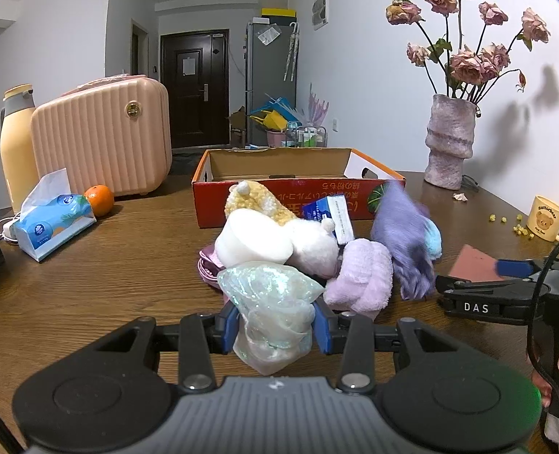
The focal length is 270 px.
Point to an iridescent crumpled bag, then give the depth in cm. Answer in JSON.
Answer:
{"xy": [272, 302], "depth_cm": 12.5}

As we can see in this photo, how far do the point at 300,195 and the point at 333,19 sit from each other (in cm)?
197.0

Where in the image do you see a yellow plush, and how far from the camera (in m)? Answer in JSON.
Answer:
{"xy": [257, 202], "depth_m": 0.270}

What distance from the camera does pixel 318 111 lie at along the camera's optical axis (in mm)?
2187

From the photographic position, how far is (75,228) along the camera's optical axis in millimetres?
348

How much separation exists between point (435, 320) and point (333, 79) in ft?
6.49

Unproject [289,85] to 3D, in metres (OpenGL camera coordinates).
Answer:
(0.112, 1.596, -2.776)

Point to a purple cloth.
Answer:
(402, 240)

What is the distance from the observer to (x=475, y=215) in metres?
0.47

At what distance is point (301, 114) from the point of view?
266.8 centimetres

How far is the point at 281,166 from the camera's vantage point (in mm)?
590

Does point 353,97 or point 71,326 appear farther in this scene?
point 353,97

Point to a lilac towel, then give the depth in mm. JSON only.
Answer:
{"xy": [362, 277], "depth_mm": 225}

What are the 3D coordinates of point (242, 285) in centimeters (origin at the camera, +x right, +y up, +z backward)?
(-1.8, -2.9, -13.1)

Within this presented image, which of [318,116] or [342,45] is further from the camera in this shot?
[318,116]

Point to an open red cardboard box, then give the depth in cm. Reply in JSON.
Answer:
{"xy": [279, 167], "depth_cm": 59.1}

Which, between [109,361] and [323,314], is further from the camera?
[323,314]

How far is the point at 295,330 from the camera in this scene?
12.3cm

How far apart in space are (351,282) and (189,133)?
482.5cm

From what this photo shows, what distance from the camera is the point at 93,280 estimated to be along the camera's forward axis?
0.27m

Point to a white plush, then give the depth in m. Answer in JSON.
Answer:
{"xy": [312, 243], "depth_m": 0.243}

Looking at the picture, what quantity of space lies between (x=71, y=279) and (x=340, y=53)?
1989mm

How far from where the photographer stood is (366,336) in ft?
0.27
